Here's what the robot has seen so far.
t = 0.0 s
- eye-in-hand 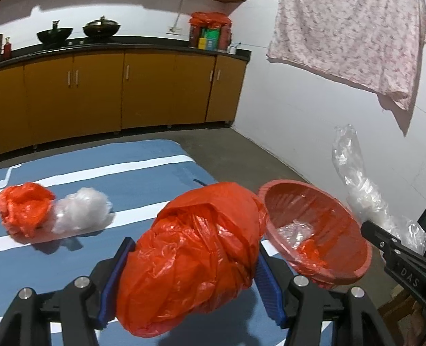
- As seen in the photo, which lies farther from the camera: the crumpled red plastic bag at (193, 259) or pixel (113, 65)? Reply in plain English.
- The farther one is pixel (113, 65).
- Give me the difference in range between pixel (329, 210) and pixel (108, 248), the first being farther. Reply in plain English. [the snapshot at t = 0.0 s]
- Around 23.6 cm, I think.
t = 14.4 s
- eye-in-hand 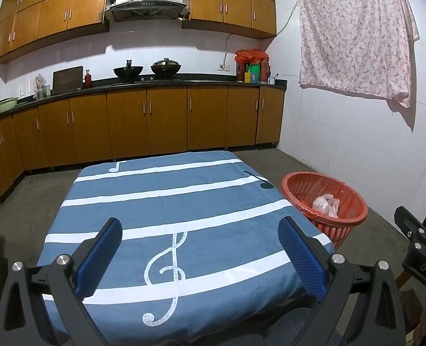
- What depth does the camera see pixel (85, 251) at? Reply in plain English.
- 6.8 cm or so.
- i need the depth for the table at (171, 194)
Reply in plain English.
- 44.4 cm or so.
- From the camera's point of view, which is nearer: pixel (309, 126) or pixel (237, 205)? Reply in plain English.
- Pixel (237, 205), by the look of it.
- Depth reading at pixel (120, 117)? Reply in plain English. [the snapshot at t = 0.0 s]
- 150.0 cm, roughly.
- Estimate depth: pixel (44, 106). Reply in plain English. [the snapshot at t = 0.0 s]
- It's about 107.1 cm away.
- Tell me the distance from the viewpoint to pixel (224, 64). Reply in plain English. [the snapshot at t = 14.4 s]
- Looks like 215.1 cm.
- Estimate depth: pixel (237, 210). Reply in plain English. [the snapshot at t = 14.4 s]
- It's 39.7 cm away.
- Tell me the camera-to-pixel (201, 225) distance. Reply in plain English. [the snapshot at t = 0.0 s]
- Roughly 9.4 cm from the viewpoint.
